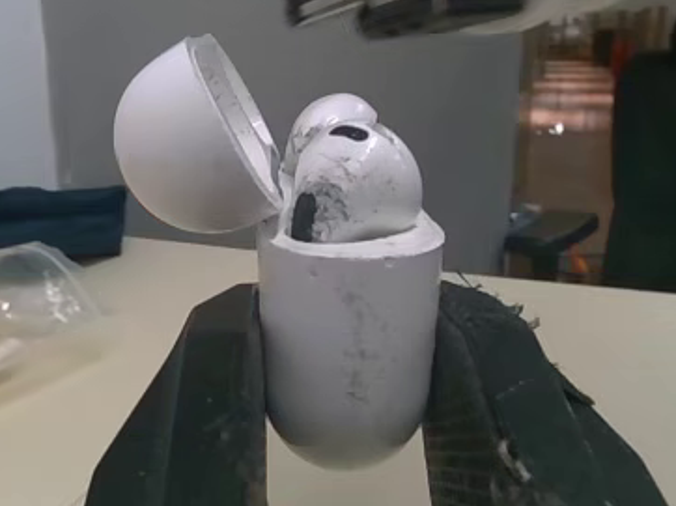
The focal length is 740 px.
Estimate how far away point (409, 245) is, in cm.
7.4
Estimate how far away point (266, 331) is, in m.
0.084
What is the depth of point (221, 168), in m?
0.074
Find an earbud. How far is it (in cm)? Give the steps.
Pixel: (357, 185)
Endpoints: (294, 182), (421, 182)
Apparent size = 421 - 294 = 127 px
Actual size ~ 1.3 cm
Distance = focal length * actual size / apparent size = 740 * 1.3 / 127 = 7.6 cm
